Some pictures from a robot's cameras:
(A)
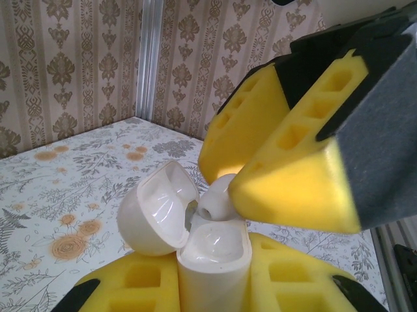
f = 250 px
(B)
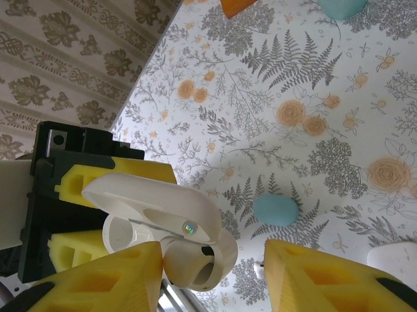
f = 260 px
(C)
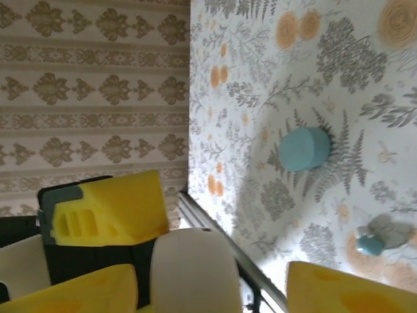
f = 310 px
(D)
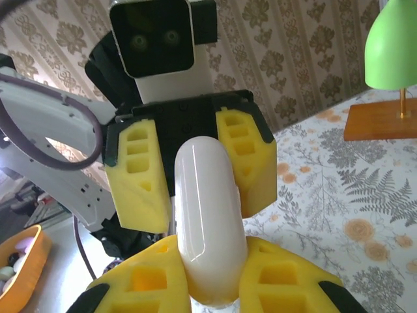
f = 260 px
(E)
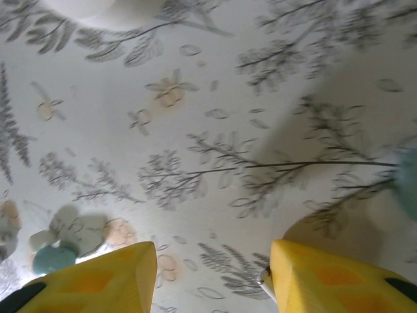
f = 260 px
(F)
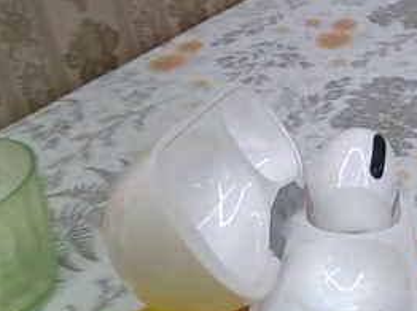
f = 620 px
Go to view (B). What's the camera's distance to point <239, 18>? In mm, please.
approx. 461 mm
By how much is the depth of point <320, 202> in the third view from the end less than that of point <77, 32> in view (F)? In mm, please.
199 mm
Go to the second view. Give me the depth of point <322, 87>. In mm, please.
approx. 358 mm
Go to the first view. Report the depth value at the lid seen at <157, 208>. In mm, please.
approx. 71 mm
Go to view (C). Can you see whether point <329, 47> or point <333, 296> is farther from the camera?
point <329, 47>
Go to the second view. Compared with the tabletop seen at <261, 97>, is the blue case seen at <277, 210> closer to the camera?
yes
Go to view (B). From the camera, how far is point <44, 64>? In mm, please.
approx. 516 mm
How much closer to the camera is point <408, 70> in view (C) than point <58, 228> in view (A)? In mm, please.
145 mm
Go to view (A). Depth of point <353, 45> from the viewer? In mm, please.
approx. 86 mm
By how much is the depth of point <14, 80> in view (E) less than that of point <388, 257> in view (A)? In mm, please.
339 mm
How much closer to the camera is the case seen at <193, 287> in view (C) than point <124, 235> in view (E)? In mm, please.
32 mm
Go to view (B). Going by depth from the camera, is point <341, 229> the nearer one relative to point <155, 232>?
no
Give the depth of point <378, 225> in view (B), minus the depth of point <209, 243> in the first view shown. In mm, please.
221 mm
